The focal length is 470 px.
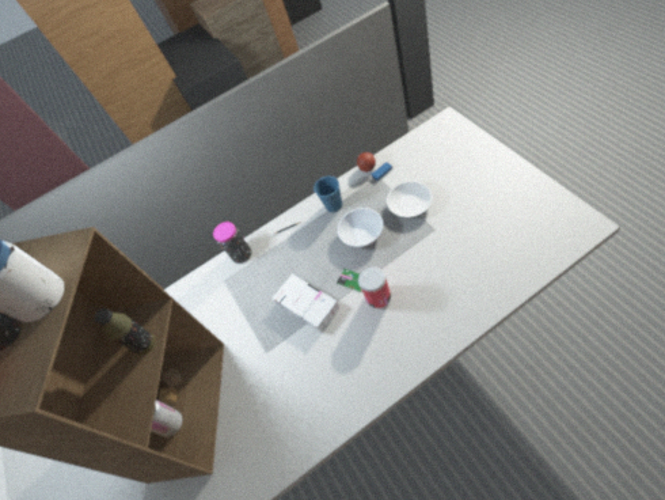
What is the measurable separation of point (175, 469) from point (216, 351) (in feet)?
1.08

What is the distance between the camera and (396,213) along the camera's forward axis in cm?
143.9

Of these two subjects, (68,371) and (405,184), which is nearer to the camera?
(68,371)

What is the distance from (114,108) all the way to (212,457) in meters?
1.85

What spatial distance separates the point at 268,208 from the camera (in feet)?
6.60

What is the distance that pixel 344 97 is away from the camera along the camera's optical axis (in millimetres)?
1823

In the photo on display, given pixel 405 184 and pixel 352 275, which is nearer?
pixel 352 275

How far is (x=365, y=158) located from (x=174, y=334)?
795mm

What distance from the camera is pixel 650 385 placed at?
1.64 meters

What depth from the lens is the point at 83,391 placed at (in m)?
1.07

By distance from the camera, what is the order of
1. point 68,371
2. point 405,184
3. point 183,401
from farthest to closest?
point 405,184 → point 183,401 → point 68,371

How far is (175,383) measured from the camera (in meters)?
1.34

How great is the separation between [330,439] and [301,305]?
14.16 inches

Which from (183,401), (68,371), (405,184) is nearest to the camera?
(68,371)

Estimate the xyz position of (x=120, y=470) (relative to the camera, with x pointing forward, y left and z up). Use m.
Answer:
(1.085, 0.460, -0.478)

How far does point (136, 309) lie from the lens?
3.787 ft

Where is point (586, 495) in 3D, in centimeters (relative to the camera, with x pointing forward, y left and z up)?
(152.7, -82.9, -79.5)

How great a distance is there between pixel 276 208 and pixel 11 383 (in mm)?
1352

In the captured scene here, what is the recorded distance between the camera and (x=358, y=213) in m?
1.48

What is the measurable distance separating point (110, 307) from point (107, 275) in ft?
0.50

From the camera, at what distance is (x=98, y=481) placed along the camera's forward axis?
1263 mm

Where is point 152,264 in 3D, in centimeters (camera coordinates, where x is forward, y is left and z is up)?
(188.7, 69.7, -5.2)
